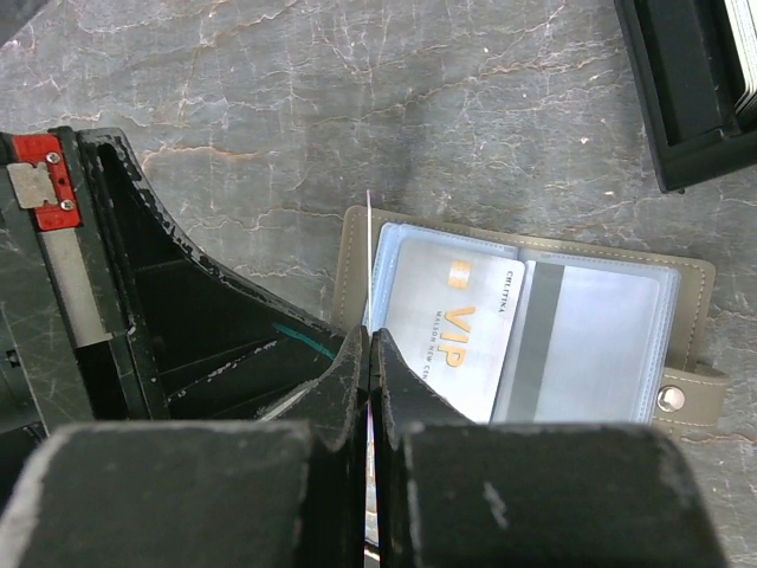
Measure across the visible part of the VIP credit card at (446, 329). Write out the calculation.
Actual size ≈ 5.3 cm
Edge pixels: (387, 316), (507, 343)
Size in the image = √((507 - 387)² + (343 - 316)²) = 123 px
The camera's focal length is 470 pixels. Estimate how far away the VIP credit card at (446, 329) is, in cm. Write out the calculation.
Distance from the camera = focal length × actual size / size in the image = 470 × 5.3 / 123 = 20.3 cm
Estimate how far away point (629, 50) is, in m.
0.174
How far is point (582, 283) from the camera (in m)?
0.184
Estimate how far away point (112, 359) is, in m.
0.120
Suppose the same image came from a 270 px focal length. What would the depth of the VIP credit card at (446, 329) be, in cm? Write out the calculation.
Distance from the camera = focal length × actual size / size in the image = 270 × 5.3 / 123 = 11.6 cm
